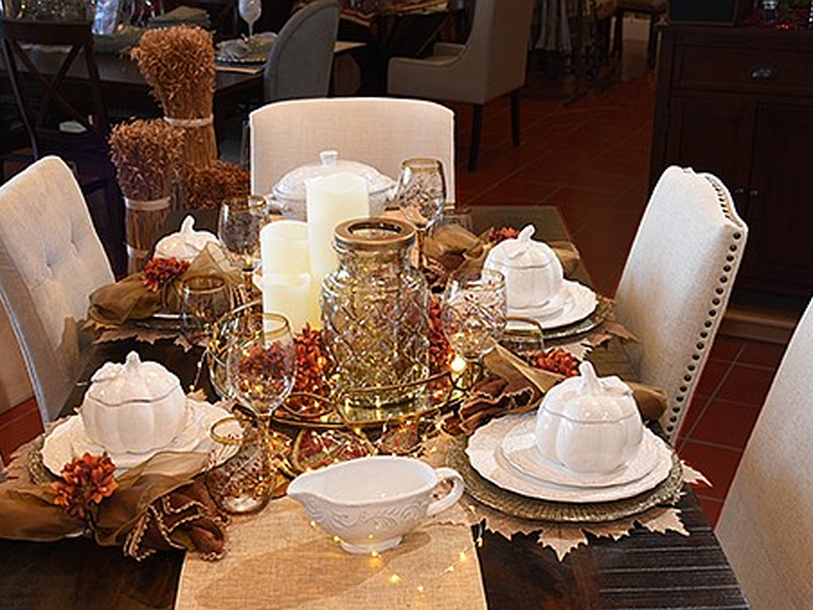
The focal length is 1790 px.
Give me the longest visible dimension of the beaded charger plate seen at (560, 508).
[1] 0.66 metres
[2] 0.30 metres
2
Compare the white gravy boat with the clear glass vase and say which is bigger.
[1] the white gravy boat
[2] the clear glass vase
2
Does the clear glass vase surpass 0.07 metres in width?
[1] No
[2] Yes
2
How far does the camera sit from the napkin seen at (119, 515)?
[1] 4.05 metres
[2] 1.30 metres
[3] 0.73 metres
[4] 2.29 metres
4
